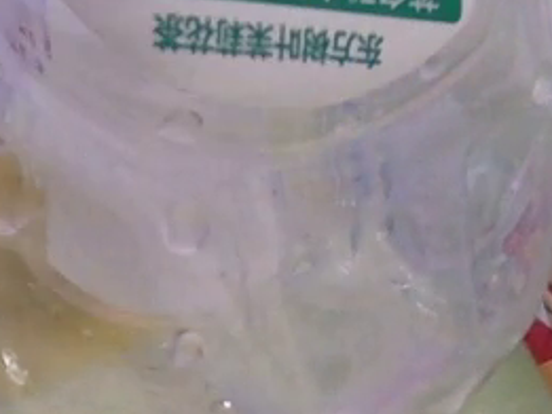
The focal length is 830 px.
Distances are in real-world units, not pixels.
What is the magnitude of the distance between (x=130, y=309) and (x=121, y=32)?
2.2 cm

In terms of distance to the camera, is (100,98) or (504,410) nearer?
(100,98)

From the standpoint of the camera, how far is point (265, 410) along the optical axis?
6.3 cm

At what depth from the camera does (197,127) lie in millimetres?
66

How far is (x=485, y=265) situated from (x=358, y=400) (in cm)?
1.8

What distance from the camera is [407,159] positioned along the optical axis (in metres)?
0.072

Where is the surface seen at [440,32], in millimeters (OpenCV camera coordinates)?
(14, -15, 74)

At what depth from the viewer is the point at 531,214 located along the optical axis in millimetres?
78

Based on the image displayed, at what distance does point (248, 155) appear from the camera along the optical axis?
6.7cm

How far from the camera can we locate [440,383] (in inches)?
2.75

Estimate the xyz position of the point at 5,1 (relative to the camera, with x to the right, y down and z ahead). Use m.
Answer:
(-0.021, -0.016, 0.065)

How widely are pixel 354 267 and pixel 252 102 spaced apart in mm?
16

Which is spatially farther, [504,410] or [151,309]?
[504,410]

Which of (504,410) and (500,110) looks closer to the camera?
(500,110)

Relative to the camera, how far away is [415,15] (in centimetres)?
7.3

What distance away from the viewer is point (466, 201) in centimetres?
7.4
